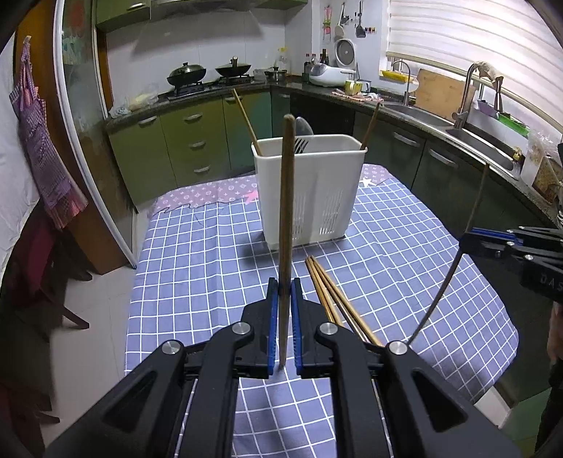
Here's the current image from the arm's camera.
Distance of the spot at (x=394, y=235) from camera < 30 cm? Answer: no
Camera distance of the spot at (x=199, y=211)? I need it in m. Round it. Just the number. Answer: 0.43
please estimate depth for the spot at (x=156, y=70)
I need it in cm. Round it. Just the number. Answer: 135
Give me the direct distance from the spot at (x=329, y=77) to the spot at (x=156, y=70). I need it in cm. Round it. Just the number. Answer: 145
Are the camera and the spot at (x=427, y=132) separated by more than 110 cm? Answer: no
